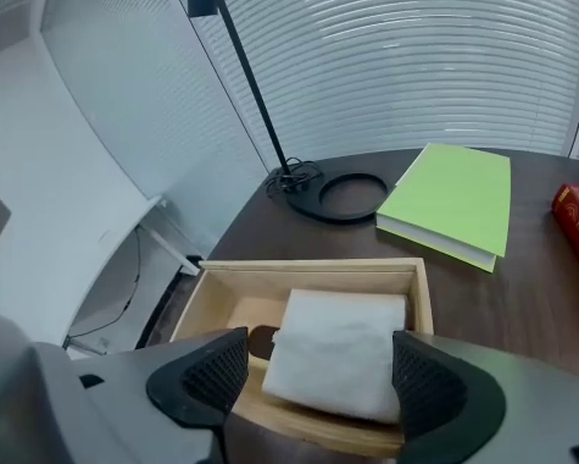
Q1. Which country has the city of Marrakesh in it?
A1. Morocco

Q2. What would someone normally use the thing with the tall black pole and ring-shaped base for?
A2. It looks like a desk lamp or stand, normally used to light up a desk or hold something above it.

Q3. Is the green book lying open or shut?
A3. The green book is shut and lying flat.

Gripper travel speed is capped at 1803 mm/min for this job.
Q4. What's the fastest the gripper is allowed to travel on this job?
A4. 1803 mm/min

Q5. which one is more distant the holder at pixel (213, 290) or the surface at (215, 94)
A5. The surface at (215, 94).

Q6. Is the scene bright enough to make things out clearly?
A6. Yes, it's well lit, though the picture is a little soft.

